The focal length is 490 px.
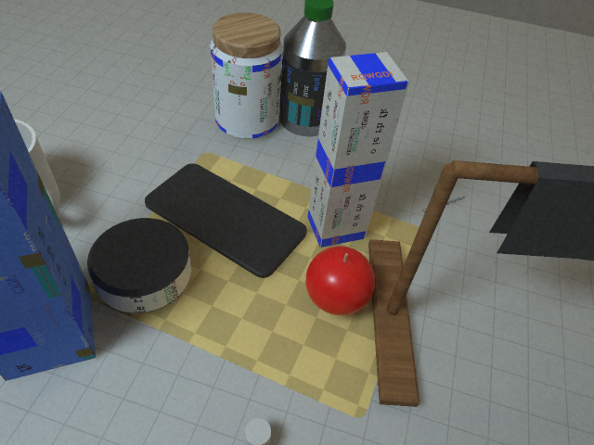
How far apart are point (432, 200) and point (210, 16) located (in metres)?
0.59

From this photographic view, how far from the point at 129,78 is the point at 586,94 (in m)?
0.64

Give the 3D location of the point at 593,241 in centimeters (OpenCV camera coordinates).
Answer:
(20.1, 1.3, 33.4)

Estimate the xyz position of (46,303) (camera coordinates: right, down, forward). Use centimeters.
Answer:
(-16.5, 5.4, 32.5)

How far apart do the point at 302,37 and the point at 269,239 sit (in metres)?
0.22

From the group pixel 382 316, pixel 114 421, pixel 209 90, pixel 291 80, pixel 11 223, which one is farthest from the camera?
pixel 209 90

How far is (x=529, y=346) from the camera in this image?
43.1 centimetres

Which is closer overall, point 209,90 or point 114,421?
point 114,421

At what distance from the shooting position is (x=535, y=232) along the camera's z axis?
0.33 meters

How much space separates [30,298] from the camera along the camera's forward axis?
1.038 feet

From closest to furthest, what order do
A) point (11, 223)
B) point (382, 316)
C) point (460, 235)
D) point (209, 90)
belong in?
point (11, 223)
point (382, 316)
point (460, 235)
point (209, 90)

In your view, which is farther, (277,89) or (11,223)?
(277,89)

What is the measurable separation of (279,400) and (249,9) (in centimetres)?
63.5

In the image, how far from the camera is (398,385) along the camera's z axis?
0.39 metres

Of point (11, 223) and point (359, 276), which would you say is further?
point (359, 276)

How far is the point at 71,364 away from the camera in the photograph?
0.39m

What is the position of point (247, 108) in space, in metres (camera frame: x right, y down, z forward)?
(-0.055, -0.127, 0.543)

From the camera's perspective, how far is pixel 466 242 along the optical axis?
50.4 centimetres

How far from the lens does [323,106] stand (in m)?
0.40

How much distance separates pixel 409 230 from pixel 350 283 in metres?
0.14

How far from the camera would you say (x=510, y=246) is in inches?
13.36

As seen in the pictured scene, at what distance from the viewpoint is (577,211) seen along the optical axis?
1.031ft

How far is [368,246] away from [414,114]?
9.31 inches
